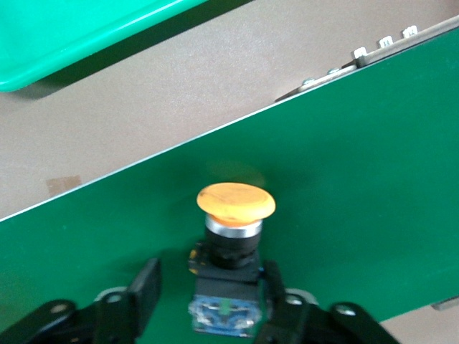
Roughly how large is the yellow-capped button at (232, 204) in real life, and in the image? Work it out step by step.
Physical size ≈ 3.6 cm
Edge pixels: (199, 204), (275, 204)
Apparent size = 275 - 199 = 76 px
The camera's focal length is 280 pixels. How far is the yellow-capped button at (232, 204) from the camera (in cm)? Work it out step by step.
Distance from the camera = focal length · physical size / apparent size = 280 · 3.6 / 76 = 13.3 cm
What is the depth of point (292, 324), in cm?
9.6
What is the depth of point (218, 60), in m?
0.210
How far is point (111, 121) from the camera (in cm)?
22.0
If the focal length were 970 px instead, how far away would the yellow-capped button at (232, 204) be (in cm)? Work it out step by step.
Distance from the camera = focal length · physical size / apparent size = 970 · 3.6 / 76 = 45.9 cm
